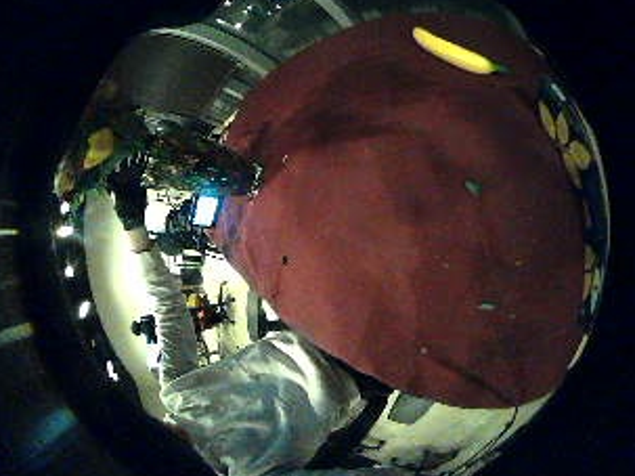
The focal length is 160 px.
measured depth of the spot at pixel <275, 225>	28.3 cm.
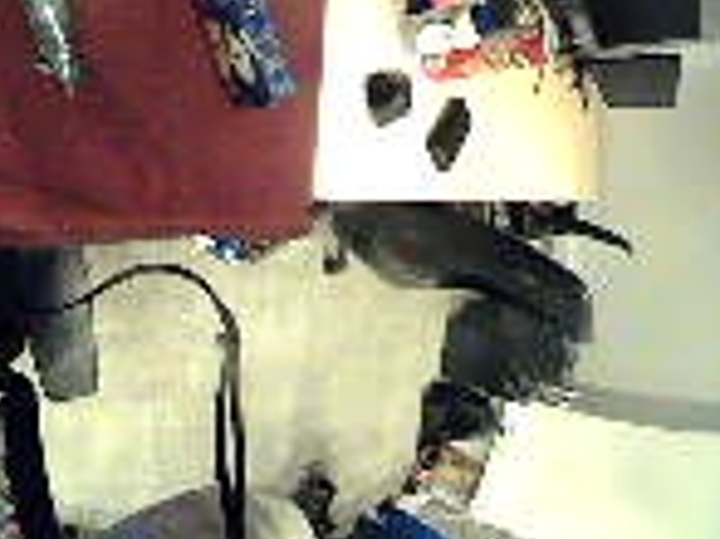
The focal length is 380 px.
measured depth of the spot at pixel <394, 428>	263.5 cm.
